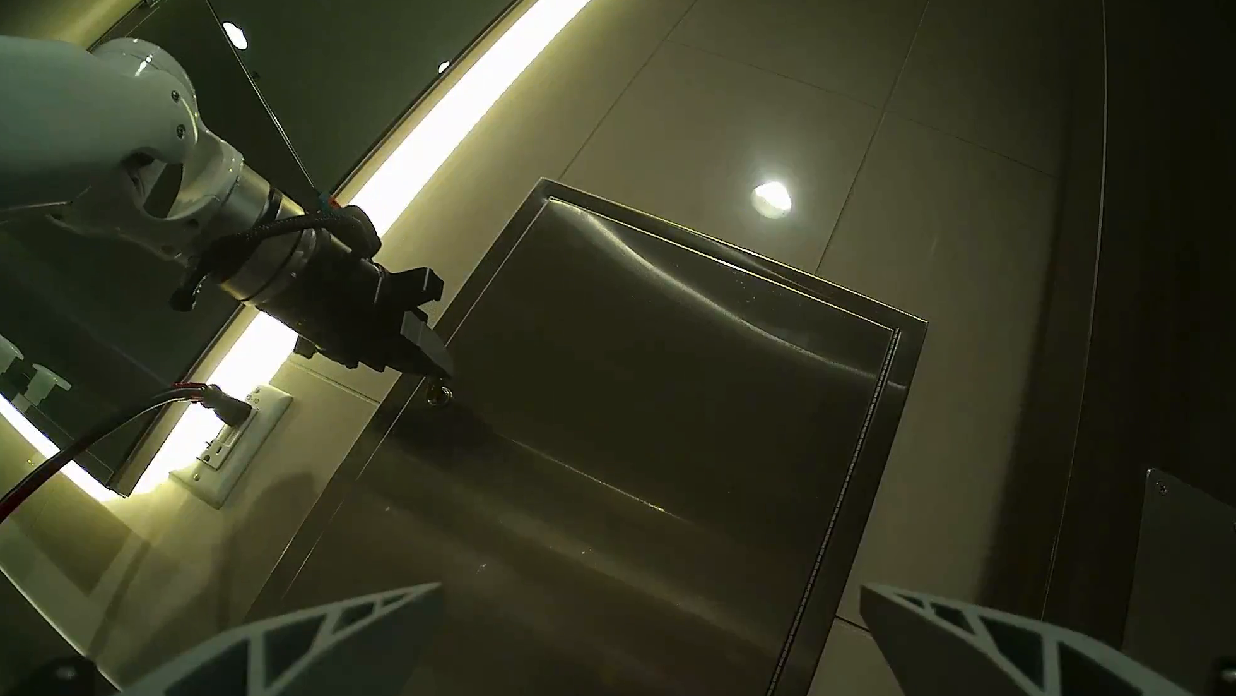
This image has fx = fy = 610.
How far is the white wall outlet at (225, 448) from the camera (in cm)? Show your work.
Physical size ≈ 12.1 cm
Edges: (193, 493), (271, 386)
Apparent size = √((271 - 193)² + (493 - 386)²) = 132 px
Depth = focal length · physical size / apparent size = 610 · 12.1 / 132 = 55.9 cm
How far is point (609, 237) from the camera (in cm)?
62.9
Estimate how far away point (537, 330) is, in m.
0.58
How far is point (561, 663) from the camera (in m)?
0.47
